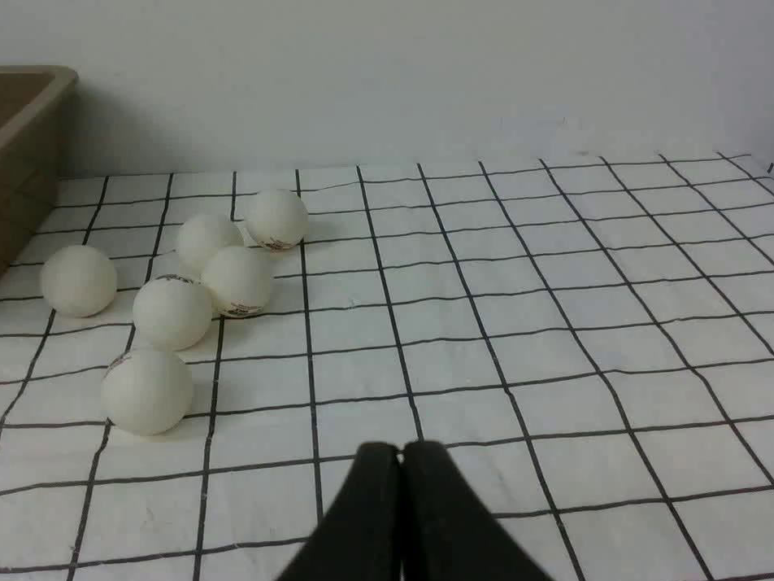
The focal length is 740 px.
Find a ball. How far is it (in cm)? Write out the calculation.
Pixel: (77, 275)
Edges: (78, 246), (78, 316)
Size in the image = 316 − 246 = 70 px
Real size ≈ 4.0 cm
Depth = focal length × real size / size in the image = 740 × 4.0 / 70 = 42.3 cm
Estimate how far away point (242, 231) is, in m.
0.507
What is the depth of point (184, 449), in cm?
33.3
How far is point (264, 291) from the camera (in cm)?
40.7
